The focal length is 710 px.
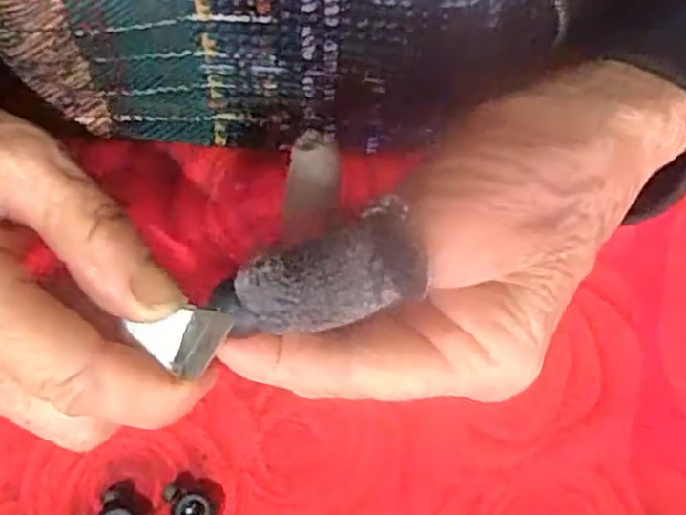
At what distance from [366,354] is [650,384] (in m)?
0.139

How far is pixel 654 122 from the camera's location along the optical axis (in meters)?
0.199

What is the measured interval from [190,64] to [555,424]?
0.592 feet

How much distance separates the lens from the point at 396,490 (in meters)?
0.252

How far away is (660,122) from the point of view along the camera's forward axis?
0.200 m

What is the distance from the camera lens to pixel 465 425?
0.262 metres

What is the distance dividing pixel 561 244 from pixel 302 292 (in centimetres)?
6.5

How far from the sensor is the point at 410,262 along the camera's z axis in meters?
0.175

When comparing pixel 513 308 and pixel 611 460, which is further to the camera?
pixel 611 460

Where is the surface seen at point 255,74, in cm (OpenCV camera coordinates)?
(-3.2, -6.3, 24.1)

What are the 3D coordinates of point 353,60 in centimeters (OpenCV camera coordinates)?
(0.2, -6.4, 23.0)

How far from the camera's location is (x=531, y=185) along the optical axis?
7.03 inches

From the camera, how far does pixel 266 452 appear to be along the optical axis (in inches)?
9.73

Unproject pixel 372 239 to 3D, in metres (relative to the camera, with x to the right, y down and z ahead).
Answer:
(0.006, -0.004, 0.175)

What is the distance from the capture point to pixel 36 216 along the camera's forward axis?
167 mm

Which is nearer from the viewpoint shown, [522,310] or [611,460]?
[522,310]

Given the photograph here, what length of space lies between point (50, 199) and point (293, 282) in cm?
6.4

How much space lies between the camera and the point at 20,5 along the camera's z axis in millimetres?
203

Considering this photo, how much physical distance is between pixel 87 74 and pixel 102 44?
18 mm

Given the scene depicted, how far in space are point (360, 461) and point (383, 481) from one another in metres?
0.010
